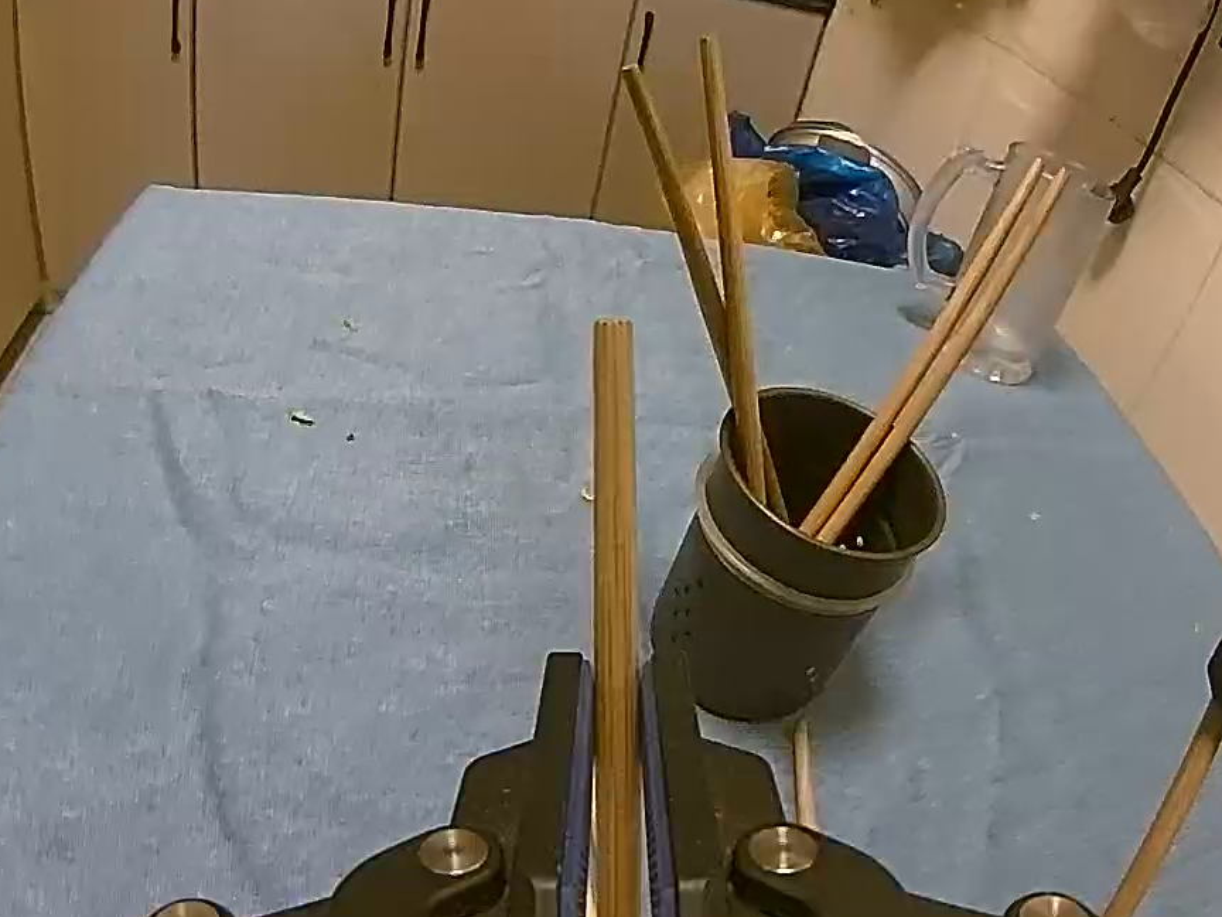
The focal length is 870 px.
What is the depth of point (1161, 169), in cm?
65.2
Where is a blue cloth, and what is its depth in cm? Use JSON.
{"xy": [195, 637], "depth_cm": 28.5}
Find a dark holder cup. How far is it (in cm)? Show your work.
Position in the image: (761, 606)
Opposite edges: (696, 495), (869, 620)
Span in pixels = √((869 − 696)² + (620 − 495)²) = 213 px
Actual span ≈ 7.0 cm
Depth = focal length × actual span ÷ span in pixels = 870 × 7.0 ÷ 213 = 28.6 cm
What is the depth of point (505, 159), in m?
1.447
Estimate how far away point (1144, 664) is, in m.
0.375
